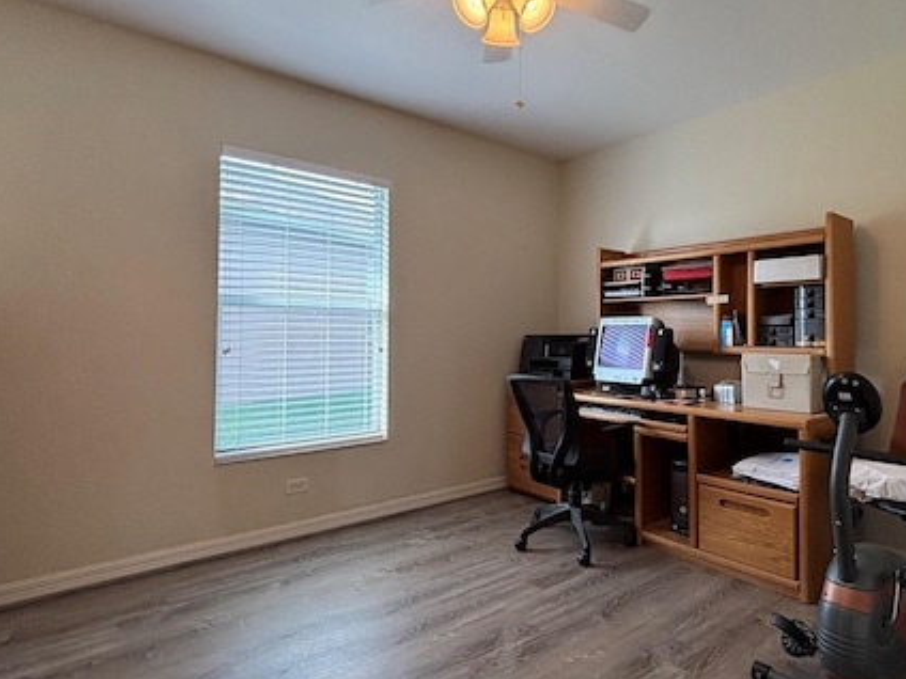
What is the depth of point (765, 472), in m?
2.67
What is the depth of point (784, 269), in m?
2.87
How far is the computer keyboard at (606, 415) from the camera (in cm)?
326.2
